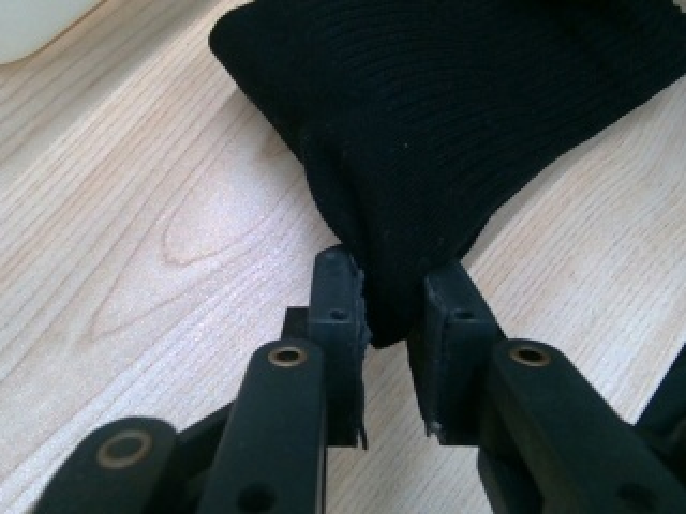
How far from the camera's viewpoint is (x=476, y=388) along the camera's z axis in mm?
76

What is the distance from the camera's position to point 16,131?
0.14 metres

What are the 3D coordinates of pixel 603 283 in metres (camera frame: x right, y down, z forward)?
(0.077, 0.008, 0.139)

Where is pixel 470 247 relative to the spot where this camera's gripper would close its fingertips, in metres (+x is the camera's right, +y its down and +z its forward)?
(0.029, -0.010, 0.021)

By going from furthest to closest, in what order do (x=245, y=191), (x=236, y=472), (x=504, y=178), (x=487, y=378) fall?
(x=245, y=191)
(x=504, y=178)
(x=487, y=378)
(x=236, y=472)

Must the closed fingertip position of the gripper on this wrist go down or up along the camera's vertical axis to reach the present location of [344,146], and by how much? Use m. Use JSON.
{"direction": "up", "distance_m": 0.029}

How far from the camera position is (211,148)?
0.455 ft

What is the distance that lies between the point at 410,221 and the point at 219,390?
70mm

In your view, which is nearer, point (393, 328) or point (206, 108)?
point (393, 328)

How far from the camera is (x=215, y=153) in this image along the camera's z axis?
13.9cm

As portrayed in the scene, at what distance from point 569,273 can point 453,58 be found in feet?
0.23

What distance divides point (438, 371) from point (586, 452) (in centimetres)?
2.7

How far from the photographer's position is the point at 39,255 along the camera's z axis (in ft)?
0.42

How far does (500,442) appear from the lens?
68mm

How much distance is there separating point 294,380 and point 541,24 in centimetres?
13.8

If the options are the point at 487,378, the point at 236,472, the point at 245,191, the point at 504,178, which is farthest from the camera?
the point at 245,191

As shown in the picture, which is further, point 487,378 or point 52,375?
point 52,375

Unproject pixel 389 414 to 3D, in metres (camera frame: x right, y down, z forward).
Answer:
(0.012, 0.042, 0.125)

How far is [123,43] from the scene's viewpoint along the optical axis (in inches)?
5.70

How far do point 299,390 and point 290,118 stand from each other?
60mm

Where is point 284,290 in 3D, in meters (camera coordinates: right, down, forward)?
(-0.017, 0.009, 0.130)

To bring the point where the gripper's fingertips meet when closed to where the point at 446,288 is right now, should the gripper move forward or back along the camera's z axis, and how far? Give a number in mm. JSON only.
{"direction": "back", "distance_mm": 30}

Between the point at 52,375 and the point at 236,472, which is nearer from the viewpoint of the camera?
the point at 236,472

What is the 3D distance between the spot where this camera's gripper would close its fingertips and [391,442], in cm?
4.3

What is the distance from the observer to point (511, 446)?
0.07 meters

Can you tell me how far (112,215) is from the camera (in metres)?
0.13

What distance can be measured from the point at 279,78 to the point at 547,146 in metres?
0.08
